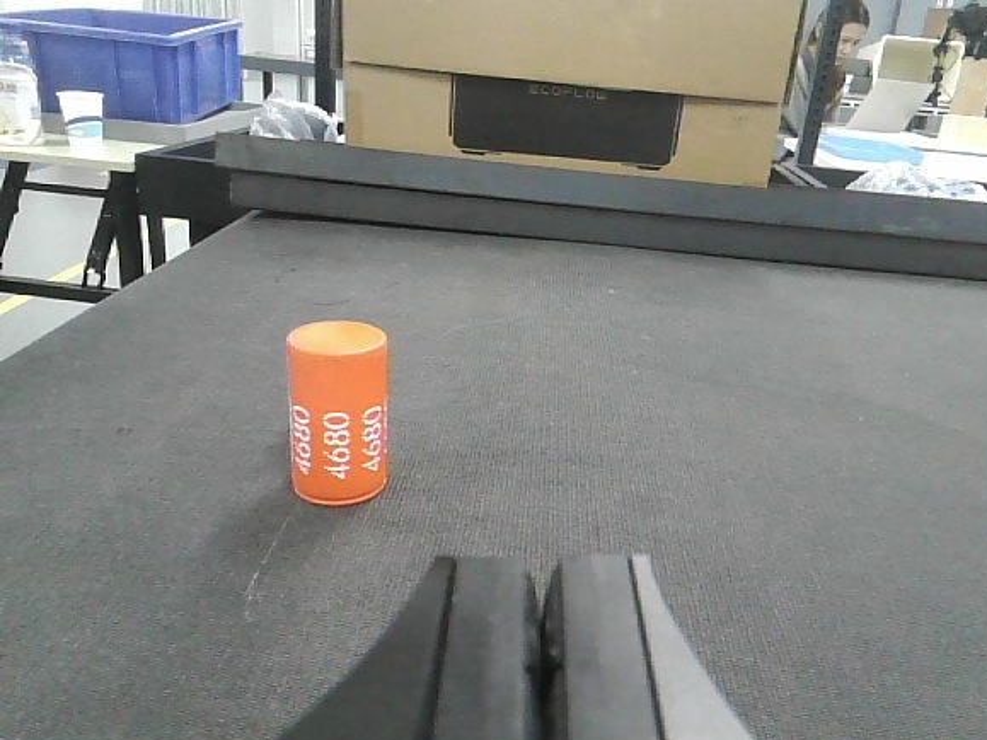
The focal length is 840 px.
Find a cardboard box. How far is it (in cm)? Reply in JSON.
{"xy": [571, 75], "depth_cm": 86.9}
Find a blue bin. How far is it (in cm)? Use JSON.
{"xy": [121, 65], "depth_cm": 142.2}
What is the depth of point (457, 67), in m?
0.87
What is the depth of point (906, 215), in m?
0.89
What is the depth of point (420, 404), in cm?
51.8
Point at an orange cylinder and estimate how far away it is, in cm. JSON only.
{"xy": [338, 413], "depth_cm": 39.0}
